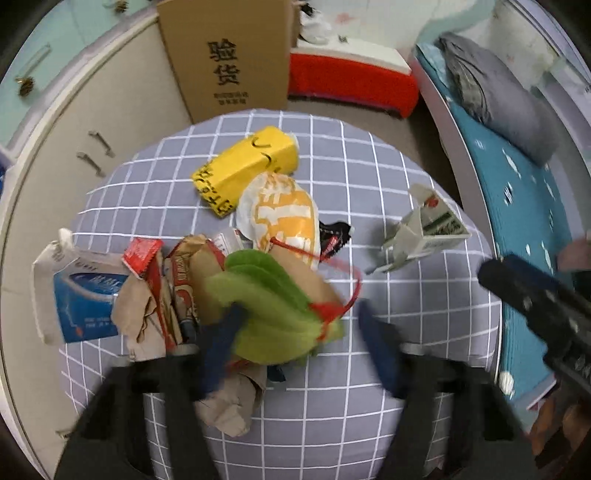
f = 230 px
What distance is the point at <290, 90> from the camera at in cm? Return JSON.
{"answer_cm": 106.9}

What distance is the point at <214, 222> from the camera at in cm? Return JSON.
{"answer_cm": 21.1}

What distance is the point at <183, 232> from the camera at in cm? Return JSON.
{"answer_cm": 20.6}

What distance is the point at <187, 243> from the camera at in cm? Return JSON.
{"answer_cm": 17.3}

